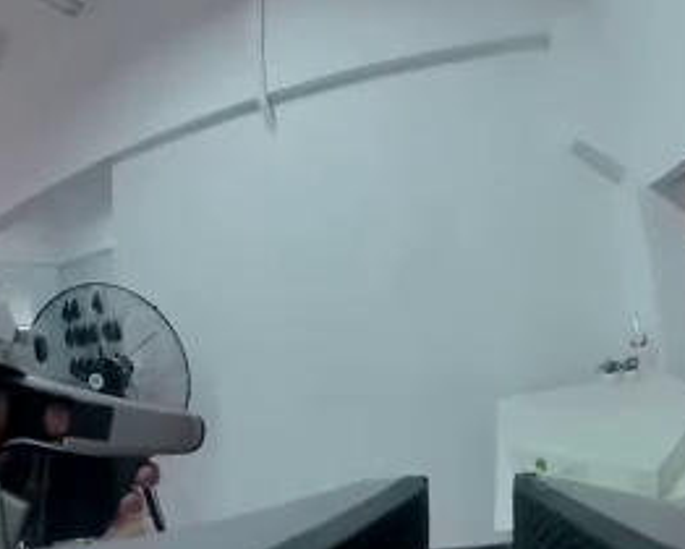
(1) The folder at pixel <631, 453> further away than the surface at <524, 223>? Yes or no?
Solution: No
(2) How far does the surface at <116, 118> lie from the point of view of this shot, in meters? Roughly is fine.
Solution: 2.2
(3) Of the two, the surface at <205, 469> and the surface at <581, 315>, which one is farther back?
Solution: surface at <205, 469>
